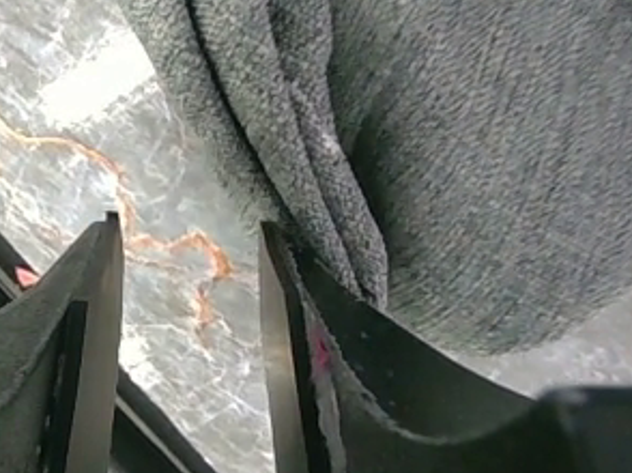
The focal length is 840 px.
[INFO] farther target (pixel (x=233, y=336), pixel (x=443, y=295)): pixel (x=233, y=336)
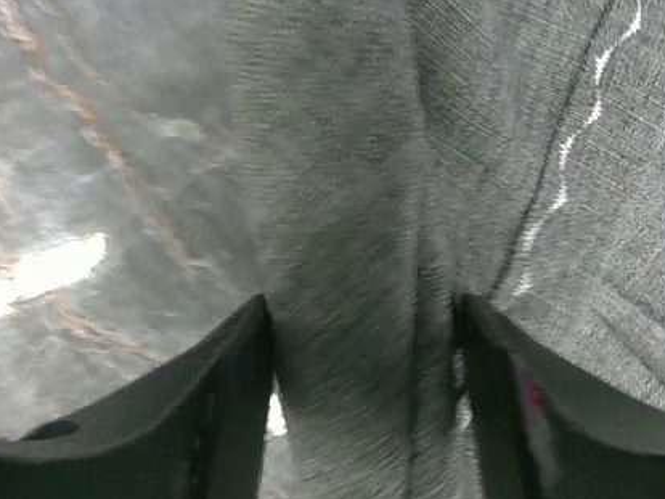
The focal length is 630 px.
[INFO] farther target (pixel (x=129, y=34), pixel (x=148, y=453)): pixel (x=129, y=34)
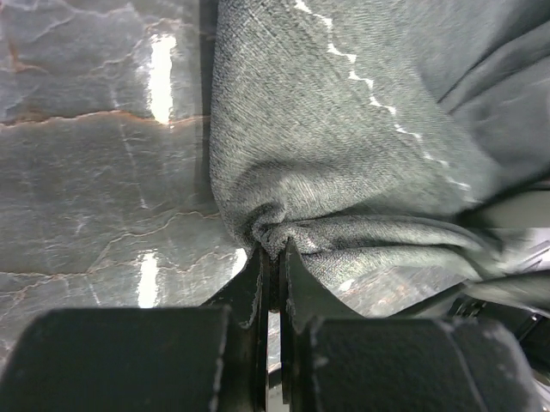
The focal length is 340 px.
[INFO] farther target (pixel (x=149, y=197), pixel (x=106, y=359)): pixel (x=149, y=197)
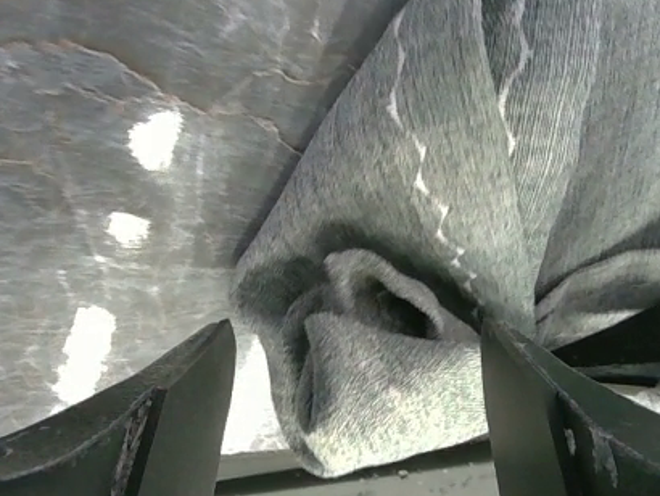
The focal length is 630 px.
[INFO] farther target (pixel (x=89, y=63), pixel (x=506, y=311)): pixel (x=506, y=311)
